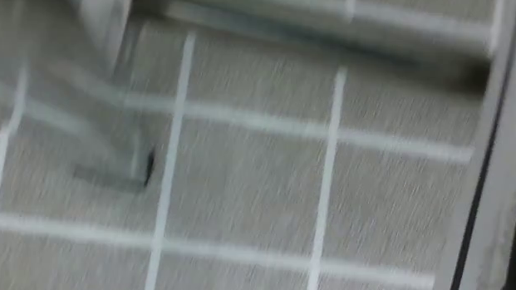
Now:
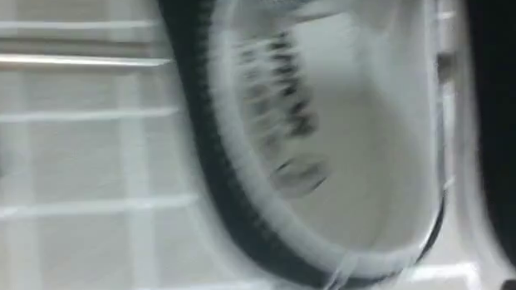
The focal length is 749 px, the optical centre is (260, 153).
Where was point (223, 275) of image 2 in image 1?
out of view
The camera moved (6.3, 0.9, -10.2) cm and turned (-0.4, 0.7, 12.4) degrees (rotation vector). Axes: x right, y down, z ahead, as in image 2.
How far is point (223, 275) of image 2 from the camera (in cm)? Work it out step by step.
Match in image 1: out of view, so can't triangulate
Estimated depth ~ 33.0 cm
